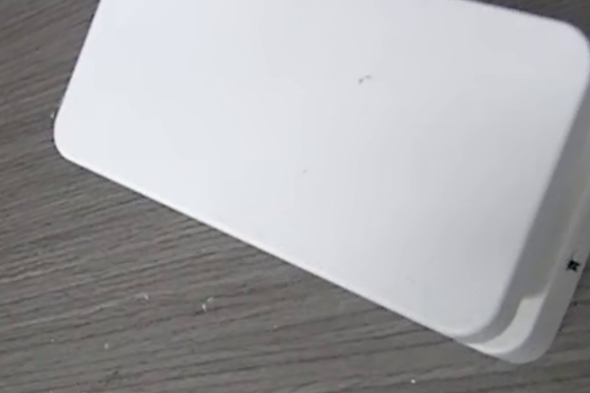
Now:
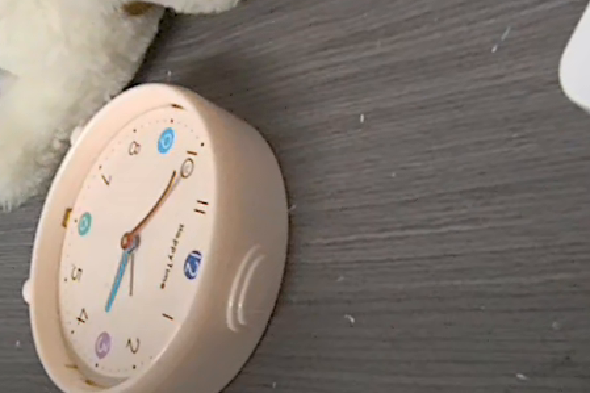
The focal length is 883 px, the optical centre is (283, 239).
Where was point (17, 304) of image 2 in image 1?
out of view
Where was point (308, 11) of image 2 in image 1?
out of view
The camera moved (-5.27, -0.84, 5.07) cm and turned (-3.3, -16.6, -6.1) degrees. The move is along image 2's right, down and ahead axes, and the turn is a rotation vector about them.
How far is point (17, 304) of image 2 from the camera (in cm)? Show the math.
In image 1: out of view, so can't triangulate
Depth by eye ≈ 46.3 cm
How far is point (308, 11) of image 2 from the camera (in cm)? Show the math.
In image 1: out of view, so can't triangulate
Depth by eye ≈ 35.7 cm
